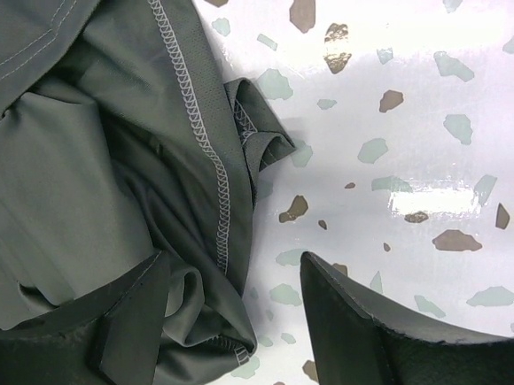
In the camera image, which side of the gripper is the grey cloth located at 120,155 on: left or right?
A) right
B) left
B
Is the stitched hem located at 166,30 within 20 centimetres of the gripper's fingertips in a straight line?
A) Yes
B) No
A
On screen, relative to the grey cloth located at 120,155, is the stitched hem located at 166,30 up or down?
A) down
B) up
B
